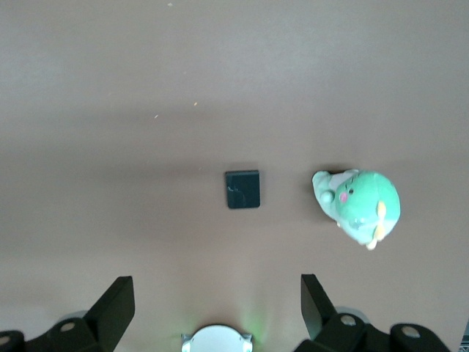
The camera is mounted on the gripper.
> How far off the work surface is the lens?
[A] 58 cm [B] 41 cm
[A] 58 cm
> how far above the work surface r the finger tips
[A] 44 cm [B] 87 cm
[A] 44 cm
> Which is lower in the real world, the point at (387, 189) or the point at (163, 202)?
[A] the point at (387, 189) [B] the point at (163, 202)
[B] the point at (163, 202)
